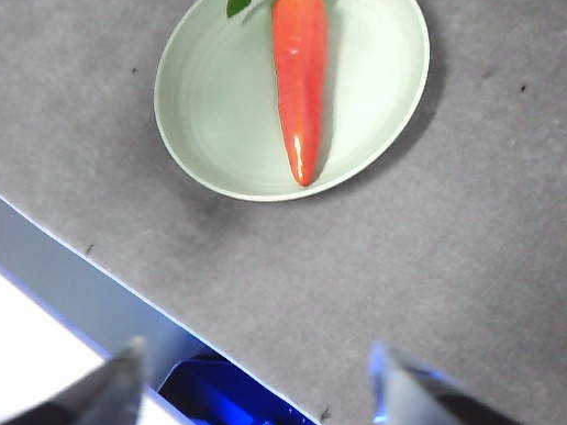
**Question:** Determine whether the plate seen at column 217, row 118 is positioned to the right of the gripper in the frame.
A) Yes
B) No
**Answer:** B) No

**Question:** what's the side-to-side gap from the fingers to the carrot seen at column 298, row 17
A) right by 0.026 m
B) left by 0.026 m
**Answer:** A) right by 0.026 m

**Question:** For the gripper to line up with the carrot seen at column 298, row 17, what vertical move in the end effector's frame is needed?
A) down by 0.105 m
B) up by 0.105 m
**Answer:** B) up by 0.105 m

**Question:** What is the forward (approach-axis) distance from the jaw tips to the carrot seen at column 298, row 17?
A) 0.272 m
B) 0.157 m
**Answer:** A) 0.272 m

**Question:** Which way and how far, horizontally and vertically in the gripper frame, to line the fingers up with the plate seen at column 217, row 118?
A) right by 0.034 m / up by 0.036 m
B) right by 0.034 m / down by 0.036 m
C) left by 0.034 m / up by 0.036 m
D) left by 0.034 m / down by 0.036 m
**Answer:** C) left by 0.034 m / up by 0.036 m

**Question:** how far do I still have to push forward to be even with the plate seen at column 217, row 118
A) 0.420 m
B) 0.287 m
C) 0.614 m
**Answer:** B) 0.287 m

